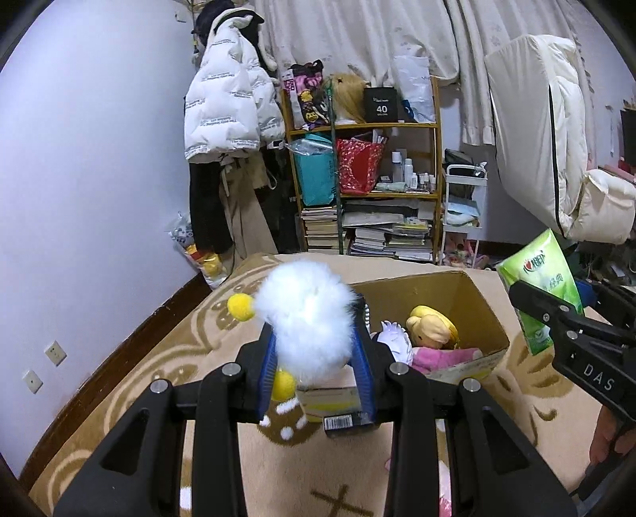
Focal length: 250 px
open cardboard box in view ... yes
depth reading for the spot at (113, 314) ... 0.834 m
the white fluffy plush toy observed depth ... 0.101 m
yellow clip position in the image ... not in this picture
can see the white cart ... yes
